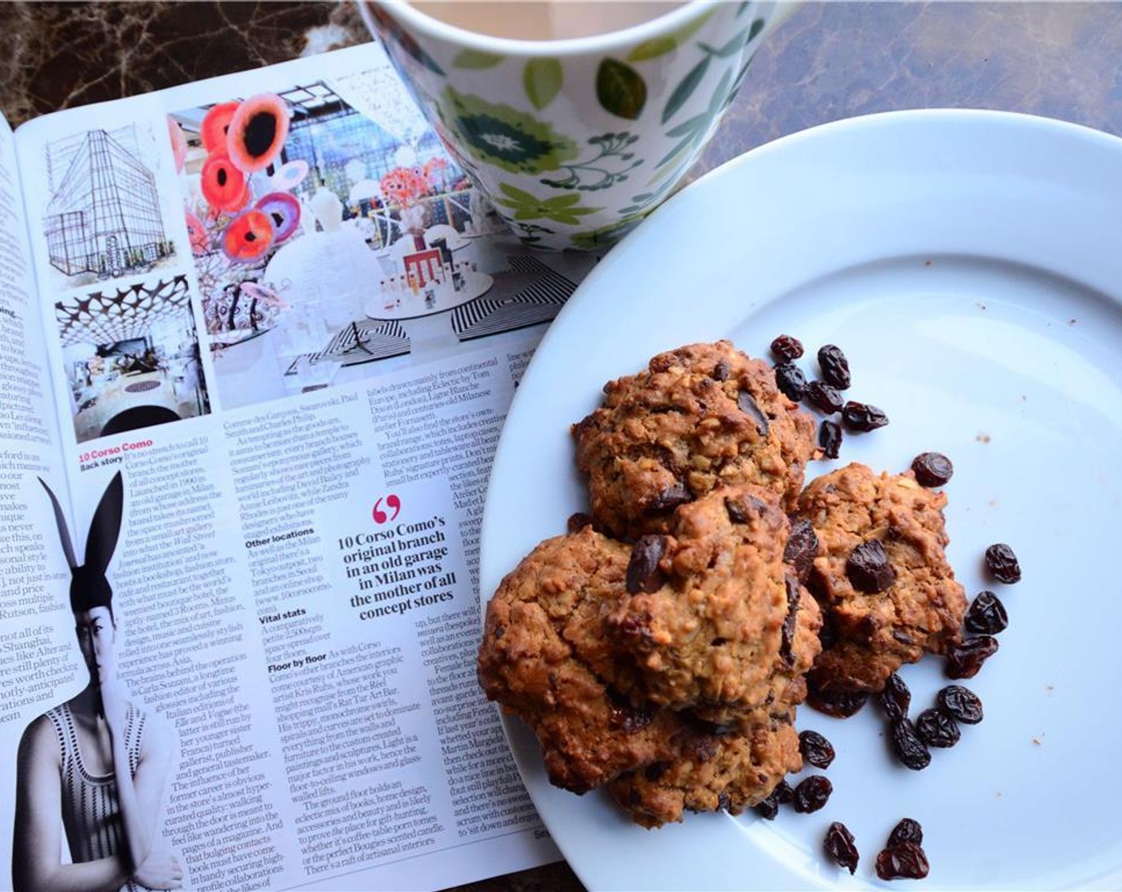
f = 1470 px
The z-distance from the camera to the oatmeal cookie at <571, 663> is 34.4 centimetres.
